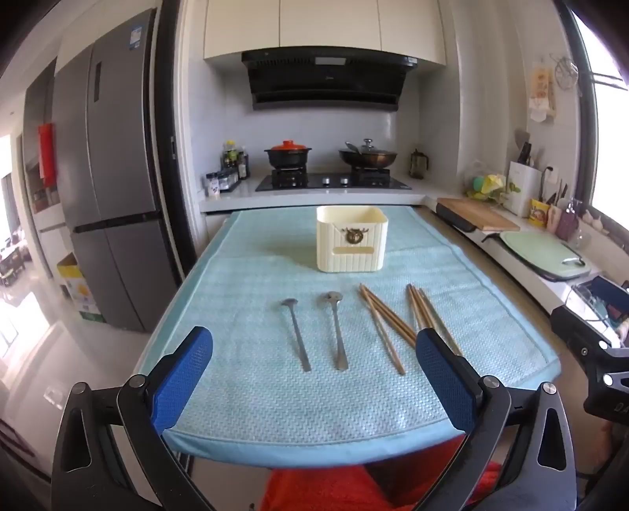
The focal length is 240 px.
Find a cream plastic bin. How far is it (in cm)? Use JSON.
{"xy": [350, 233], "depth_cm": 51.7}
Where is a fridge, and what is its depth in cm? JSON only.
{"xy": [125, 254], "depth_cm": 100.6}
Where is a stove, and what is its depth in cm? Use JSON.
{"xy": [287, 178], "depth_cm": 118.0}
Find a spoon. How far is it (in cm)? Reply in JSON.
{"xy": [333, 297], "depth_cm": 48.6}
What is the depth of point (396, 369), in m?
0.325
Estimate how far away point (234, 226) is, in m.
0.855
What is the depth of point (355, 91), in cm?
112.3
